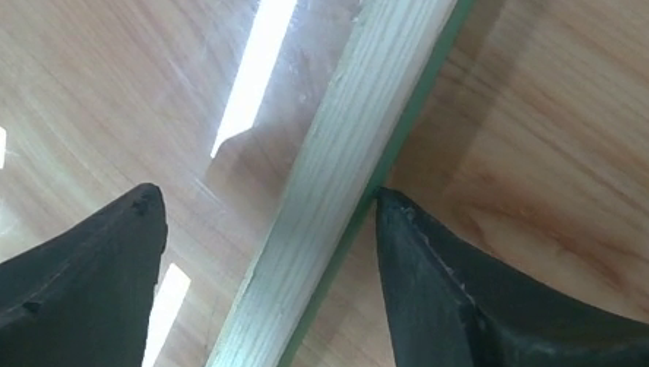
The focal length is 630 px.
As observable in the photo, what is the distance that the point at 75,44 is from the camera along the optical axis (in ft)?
0.580

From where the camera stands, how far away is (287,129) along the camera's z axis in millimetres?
158

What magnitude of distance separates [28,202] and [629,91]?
0.177 metres

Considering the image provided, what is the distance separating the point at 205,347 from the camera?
0.189 meters

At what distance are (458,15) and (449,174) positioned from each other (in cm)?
3.6

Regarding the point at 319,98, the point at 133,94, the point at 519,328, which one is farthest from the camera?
the point at 133,94

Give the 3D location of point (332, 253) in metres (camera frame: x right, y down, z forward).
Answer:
(0.002, 0.016, 0.150)

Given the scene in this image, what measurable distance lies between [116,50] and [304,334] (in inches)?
3.69

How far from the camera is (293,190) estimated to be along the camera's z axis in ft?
0.494

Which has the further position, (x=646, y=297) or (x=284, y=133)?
(x=284, y=133)

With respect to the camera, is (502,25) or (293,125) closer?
(502,25)

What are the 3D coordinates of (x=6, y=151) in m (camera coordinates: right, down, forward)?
(-0.104, -0.010, 0.200)

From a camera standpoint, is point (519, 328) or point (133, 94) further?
point (133, 94)

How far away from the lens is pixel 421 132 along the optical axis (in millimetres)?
145

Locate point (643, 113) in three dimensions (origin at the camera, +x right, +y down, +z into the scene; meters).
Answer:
(0.063, -0.014, 0.126)

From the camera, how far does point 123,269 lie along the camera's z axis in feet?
0.362

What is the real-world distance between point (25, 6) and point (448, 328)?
157 millimetres

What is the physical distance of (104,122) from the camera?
18.0 cm

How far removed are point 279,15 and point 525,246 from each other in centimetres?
7.8

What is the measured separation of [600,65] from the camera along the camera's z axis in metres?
0.127

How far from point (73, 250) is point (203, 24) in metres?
0.078

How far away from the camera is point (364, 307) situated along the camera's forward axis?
0.164 m

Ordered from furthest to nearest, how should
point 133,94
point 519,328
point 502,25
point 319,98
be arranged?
point 133,94, point 319,98, point 502,25, point 519,328
